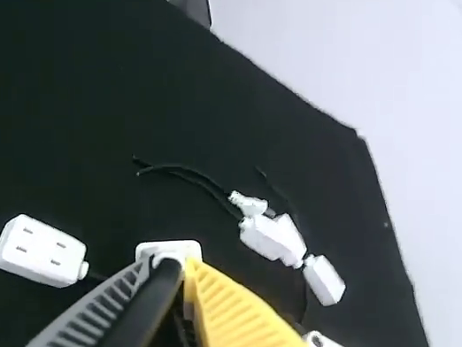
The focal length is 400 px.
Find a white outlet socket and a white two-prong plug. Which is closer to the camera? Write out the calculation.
White outlet socket: pixel (39, 250), depth ≈ 24.7 cm
White two-prong plug: pixel (167, 251), depth ≈ 13.1 cm
Compare the depths: 13.1 < 24.7
Closer to the camera: white two-prong plug
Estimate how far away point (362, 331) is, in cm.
49.6
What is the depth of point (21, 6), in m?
0.335
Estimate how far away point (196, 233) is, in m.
0.371
